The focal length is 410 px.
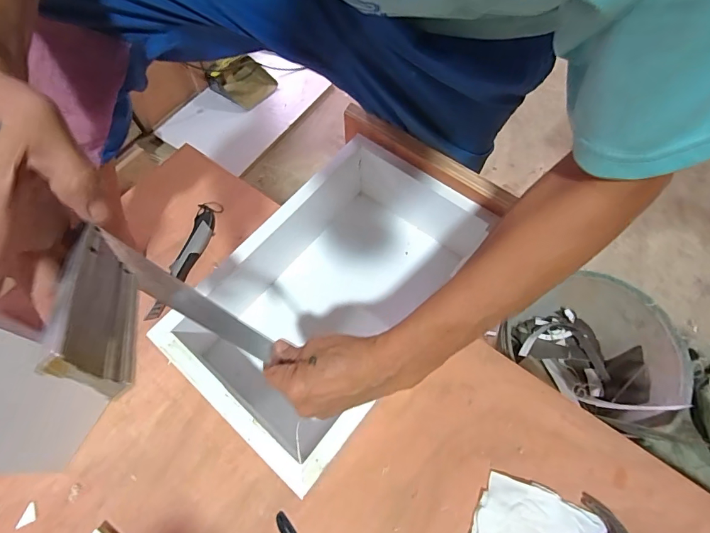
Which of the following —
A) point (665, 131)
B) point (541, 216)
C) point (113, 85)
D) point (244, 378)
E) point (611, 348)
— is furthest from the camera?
point (611, 348)

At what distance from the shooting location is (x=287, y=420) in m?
0.580

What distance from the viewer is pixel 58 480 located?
1.855 ft

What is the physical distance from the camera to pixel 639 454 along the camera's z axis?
0.567m

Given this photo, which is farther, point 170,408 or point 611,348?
point 611,348

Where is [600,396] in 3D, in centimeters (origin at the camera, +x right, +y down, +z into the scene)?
(51.6, 27.0, 90.8)

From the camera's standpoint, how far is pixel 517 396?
0.611m

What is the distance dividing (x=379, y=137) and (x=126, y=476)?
58.4cm

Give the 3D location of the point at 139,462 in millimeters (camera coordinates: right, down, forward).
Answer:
(-293, 262, 569)

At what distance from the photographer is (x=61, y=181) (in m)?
0.219

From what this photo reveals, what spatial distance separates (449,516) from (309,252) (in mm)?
416

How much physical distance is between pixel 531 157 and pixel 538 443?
1163 mm

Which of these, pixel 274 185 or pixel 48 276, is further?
pixel 274 185

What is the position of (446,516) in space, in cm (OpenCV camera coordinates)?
(11.2, 30.8, 53.7)

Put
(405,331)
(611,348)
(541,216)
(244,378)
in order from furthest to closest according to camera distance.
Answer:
(611,348)
(244,378)
(405,331)
(541,216)

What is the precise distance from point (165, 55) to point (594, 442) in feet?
2.328

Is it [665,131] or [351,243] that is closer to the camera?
[665,131]

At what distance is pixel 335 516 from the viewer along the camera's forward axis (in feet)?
1.788

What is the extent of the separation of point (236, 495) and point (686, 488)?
569mm

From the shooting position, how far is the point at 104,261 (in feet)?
0.889

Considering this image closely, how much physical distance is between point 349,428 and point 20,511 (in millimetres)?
466

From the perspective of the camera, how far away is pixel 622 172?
26.2 cm

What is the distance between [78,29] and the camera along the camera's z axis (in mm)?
344
